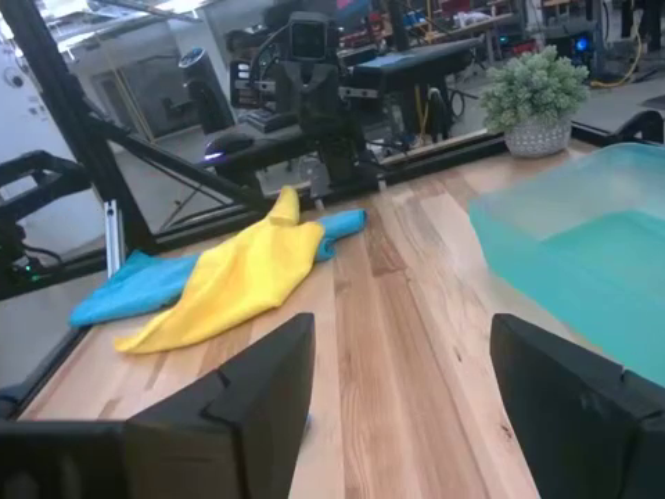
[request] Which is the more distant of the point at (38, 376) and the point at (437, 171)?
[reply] The point at (437, 171).
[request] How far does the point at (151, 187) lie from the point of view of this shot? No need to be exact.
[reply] 0.77 meters.
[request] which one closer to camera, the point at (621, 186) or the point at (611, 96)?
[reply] The point at (621, 186).
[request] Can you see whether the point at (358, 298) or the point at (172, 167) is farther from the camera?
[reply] The point at (172, 167).
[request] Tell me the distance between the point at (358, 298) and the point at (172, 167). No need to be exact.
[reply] 0.44 meters.
